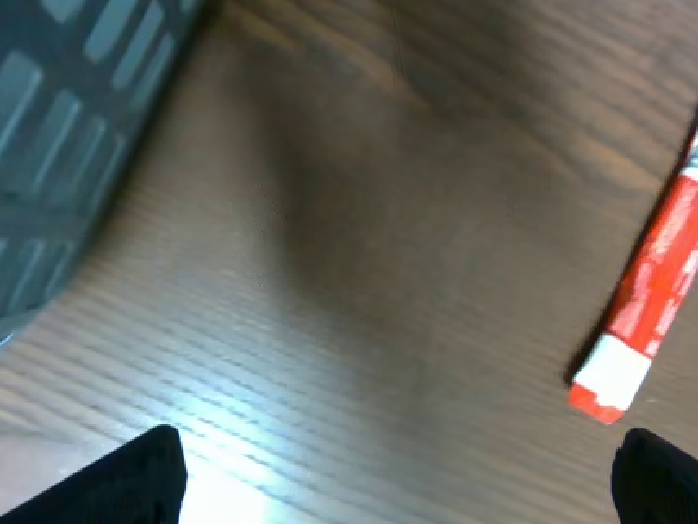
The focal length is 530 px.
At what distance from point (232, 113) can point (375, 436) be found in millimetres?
149

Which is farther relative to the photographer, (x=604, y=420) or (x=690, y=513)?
(x=604, y=420)

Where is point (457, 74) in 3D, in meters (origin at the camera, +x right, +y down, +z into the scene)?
(0.049, -0.083, 0.233)

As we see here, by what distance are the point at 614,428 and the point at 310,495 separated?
140 mm

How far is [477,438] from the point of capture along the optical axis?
228mm

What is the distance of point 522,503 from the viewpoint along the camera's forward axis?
0.229 m

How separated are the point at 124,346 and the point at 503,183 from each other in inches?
6.83

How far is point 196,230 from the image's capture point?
0.733 feet

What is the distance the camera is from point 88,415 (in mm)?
218

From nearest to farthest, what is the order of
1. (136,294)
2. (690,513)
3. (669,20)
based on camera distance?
1. (690,513)
2. (136,294)
3. (669,20)

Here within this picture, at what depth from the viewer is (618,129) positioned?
0.237 m

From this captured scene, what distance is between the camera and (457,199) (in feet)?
0.758

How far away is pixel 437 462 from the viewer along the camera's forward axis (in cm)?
22.7

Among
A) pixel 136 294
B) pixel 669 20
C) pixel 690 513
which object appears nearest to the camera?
pixel 690 513

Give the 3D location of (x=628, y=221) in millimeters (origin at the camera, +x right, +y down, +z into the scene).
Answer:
(131, -19, 236)

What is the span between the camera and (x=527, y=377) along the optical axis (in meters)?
0.231

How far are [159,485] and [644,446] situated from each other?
79 mm

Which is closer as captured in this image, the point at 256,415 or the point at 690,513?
the point at 690,513

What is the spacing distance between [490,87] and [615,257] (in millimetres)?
97

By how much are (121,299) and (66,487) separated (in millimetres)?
158

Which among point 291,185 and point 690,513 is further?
point 291,185

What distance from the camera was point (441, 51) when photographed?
23.3 cm

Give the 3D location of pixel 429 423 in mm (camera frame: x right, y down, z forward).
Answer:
(35, 70, 227)
